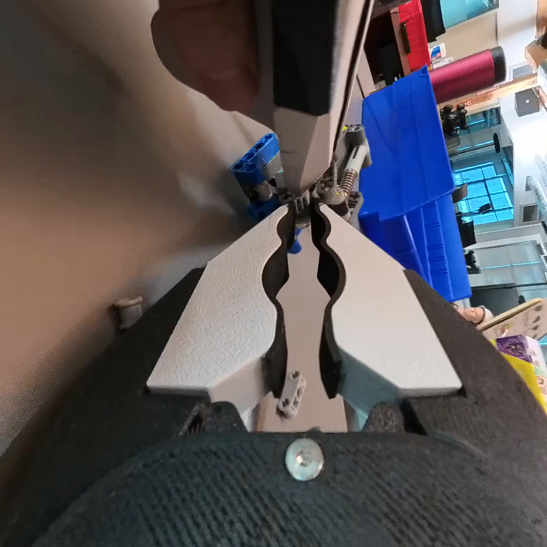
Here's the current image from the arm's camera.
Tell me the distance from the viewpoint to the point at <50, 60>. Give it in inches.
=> About 3.5 in
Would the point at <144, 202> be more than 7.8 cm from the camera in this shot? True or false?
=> True
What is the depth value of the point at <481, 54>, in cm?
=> About 45.2 cm
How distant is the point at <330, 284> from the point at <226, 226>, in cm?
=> About 6.3 cm
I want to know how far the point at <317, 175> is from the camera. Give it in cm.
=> About 12.6 cm
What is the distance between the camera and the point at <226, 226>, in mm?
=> About 146 mm
